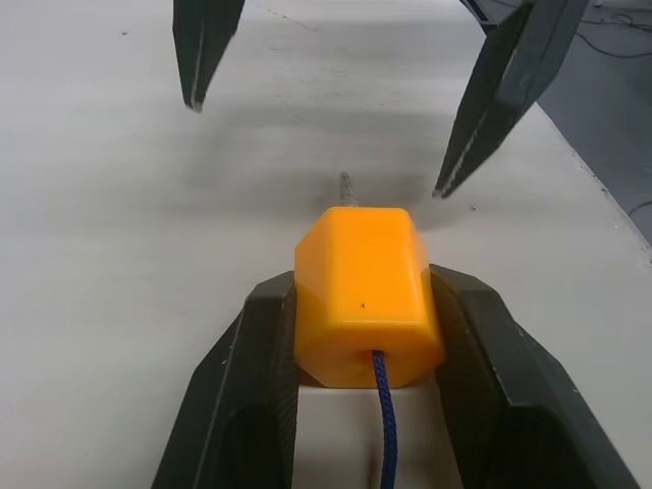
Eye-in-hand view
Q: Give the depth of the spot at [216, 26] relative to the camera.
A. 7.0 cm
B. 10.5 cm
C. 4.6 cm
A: B
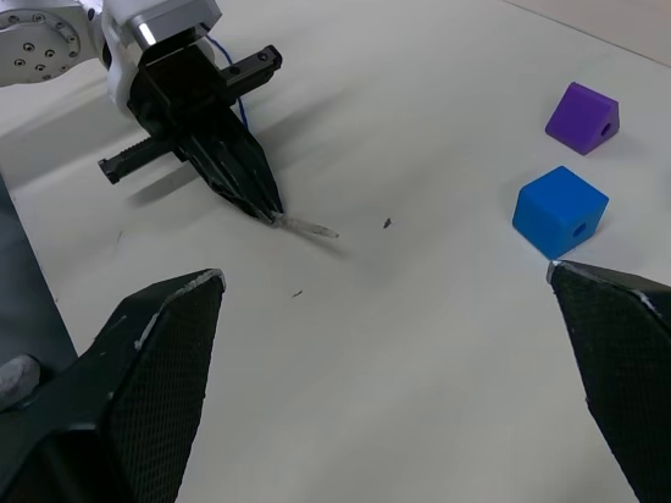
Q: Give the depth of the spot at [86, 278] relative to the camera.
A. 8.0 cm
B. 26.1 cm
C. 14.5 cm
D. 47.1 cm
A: B
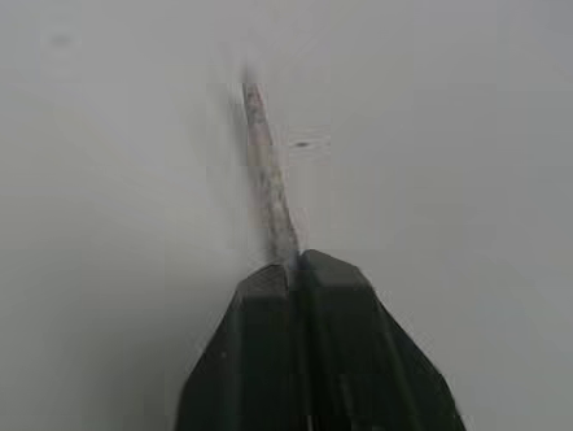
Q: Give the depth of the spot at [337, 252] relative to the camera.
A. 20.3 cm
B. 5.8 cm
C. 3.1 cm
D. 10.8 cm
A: D
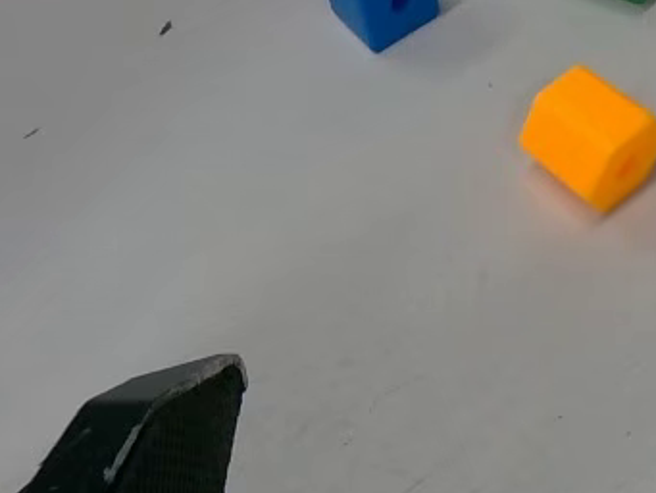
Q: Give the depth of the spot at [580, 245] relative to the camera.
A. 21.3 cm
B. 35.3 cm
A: A
